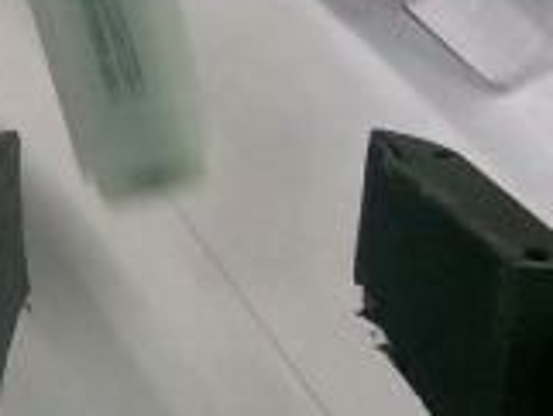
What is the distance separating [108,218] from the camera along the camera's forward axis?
0.587ft

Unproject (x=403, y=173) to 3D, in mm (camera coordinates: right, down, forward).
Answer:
(15, -4, 94)

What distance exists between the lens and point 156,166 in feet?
0.416

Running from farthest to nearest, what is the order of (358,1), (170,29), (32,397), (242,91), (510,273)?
1. (358,1)
2. (242,91)
3. (32,397)
4. (170,29)
5. (510,273)

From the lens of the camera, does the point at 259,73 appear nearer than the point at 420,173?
No

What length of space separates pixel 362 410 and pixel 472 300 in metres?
0.097

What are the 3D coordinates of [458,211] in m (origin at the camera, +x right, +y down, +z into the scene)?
(0.019, 0.000, 0.085)

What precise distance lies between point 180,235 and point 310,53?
7.7 centimetres

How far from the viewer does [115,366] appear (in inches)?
6.35

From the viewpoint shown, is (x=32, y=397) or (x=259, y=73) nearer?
(x=32, y=397)

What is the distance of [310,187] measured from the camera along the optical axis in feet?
0.659

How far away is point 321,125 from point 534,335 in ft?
0.460

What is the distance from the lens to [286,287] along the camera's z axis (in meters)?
0.184

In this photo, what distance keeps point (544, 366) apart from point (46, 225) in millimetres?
123

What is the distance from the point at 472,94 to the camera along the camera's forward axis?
9.29 inches

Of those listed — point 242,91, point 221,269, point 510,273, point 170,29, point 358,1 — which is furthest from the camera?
point 358,1

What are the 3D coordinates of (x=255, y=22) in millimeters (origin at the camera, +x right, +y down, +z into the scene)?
(-7, -57, 228)

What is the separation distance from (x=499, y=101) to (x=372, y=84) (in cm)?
3.9

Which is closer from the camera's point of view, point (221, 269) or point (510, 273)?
point (510, 273)

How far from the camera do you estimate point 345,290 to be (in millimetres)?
188

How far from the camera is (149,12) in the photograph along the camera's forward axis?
0.385 ft

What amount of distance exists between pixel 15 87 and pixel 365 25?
0.112 metres

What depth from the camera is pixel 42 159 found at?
0.596ft
